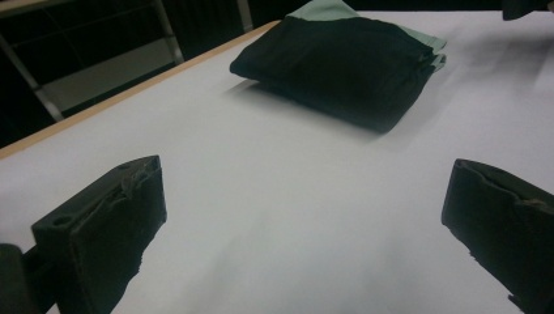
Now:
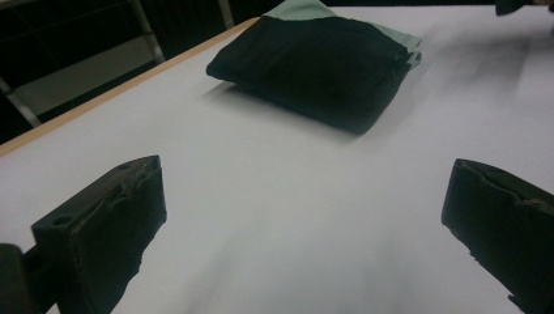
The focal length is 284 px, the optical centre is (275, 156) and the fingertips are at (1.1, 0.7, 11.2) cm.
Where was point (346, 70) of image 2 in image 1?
[370, 69]
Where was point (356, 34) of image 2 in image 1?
[380, 34]
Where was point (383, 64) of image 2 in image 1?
[408, 64]
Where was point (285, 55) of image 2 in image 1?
[309, 54]
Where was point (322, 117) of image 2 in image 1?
[344, 115]
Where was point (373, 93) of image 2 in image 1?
[397, 92]
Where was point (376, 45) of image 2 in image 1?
[401, 45]
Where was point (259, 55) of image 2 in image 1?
[283, 53]
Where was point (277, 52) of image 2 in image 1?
[301, 51]
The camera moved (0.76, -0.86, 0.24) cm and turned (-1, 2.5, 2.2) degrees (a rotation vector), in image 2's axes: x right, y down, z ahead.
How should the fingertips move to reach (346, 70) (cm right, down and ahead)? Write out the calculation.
In image 1: (370, 69)
Lens distortion: small
Without the rotation = (370, 69) rotated by (1, -2.5, -2.2) degrees = (353, 61)
Disparity in y = 61 − 70 = -9 px, too small to triangulate
Depth by eye ≈ 25.2 cm
Right of the camera = (x − centre x) × depth / focal length = (346 − 275) × 25.2 / 284 = 6.3 cm
Down from the camera = (y − centre y) × depth / focal length = (70 − 156) × 25.2 / 284 = -7.6 cm
From the fingertips = (right, down, depth) − fingertips = (6.3, -7.6, 25.2) − (1.1, 0.7, 11.2) = (5.2, -8.3, 14.0) cm
Between the fingers? no
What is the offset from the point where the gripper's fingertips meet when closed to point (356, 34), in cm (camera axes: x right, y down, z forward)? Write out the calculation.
In image 1: (380, 34)
Lens distortion: small
Without the rotation = (380, 34) rotated by (1, -2.5, -2.2) degrees = (362, 26)
Disparity in y = 26 − 34 = -8 px, too small to triangulate
Depth by eye ≈ 27.0 cm
Right of the camera = (x − centre x) × depth / focal length = (356 − 275) × 27.0 / 284 = 7.7 cm
Down from the camera = (y − centre y) × depth / focal length = (34 − 156) × 27.0 / 284 = -11.6 cm
From the fingertips = (right, down, depth) − fingertips = (7.7, -11.6, 27.0) − (1.1, 0.7, 11.2) = (6.6, -12.3, 15.8) cm
Between the fingers? no
